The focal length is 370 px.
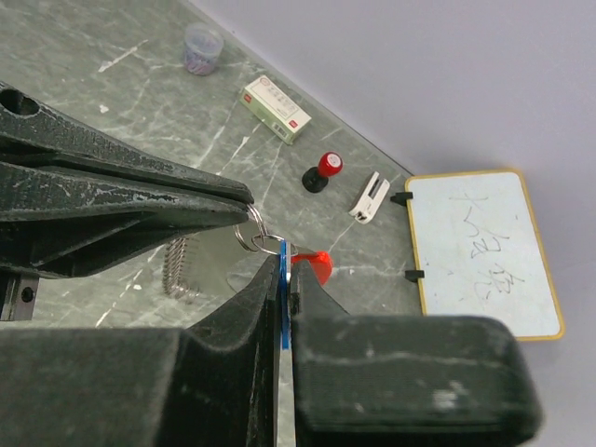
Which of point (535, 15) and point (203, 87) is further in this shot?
point (203, 87)

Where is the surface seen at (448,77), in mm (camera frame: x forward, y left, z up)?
(586, -231, 230)

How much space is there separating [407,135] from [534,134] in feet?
0.688

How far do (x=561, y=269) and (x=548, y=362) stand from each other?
0.677ft

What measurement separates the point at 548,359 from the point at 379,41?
63.0 cm

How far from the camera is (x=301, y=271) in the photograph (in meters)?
0.129

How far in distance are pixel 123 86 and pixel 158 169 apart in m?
0.496

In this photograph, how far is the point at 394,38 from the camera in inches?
22.64

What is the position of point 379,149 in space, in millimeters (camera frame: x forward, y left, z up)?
(744, -151, 145)

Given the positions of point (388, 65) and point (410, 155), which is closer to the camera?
point (388, 65)

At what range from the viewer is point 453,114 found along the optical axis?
62.9cm

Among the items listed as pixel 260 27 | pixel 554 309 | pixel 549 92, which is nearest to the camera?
pixel 549 92

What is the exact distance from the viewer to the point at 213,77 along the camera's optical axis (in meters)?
0.615

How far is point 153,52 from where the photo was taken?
58.2 centimetres

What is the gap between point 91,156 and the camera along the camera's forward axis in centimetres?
11.7

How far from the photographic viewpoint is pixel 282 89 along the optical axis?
671 millimetres

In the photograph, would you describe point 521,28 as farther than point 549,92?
No

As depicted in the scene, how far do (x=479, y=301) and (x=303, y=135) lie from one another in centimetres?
40.7

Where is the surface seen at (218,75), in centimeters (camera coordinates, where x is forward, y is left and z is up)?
(62.1, 14.8, 24.7)

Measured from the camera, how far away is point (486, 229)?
0.632m

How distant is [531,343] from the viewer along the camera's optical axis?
70.1cm

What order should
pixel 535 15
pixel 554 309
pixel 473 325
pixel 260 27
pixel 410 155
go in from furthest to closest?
pixel 410 155 → pixel 260 27 → pixel 554 309 → pixel 535 15 → pixel 473 325

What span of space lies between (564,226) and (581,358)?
239 millimetres
